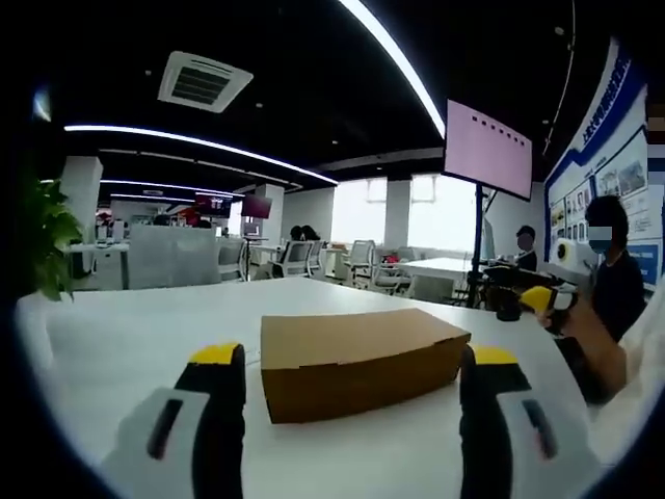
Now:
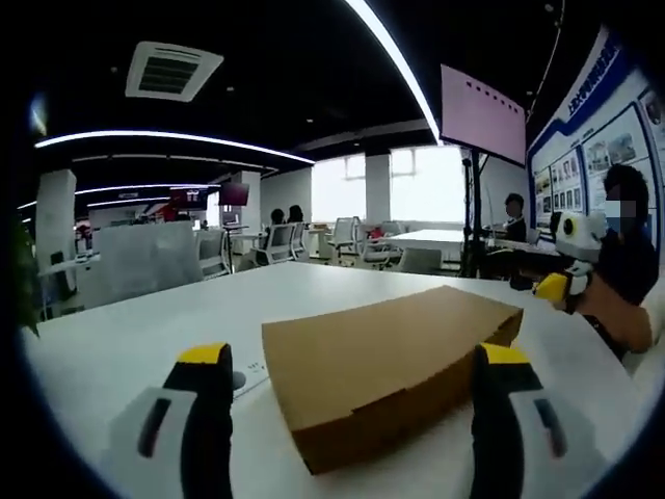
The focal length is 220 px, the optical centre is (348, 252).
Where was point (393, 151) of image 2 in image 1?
[414, 177]
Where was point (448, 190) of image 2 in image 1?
[465, 219]
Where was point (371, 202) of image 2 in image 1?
[390, 226]
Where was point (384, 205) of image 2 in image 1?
[403, 230]
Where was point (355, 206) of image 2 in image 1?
[375, 229]
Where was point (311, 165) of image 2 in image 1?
[334, 185]
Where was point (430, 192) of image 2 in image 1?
[448, 220]
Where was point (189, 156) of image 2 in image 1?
[216, 164]
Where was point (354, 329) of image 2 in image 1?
[324, 326]
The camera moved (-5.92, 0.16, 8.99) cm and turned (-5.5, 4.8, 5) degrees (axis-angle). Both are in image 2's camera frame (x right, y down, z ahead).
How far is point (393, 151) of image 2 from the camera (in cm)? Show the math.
In image 1: (414, 177)
Lens distortion: too large to triangulate
Depth ~ 475.7 cm
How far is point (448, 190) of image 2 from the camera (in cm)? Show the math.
In image 1: (465, 219)
Lens distortion: too large to triangulate
Depth ~ 428.9 cm
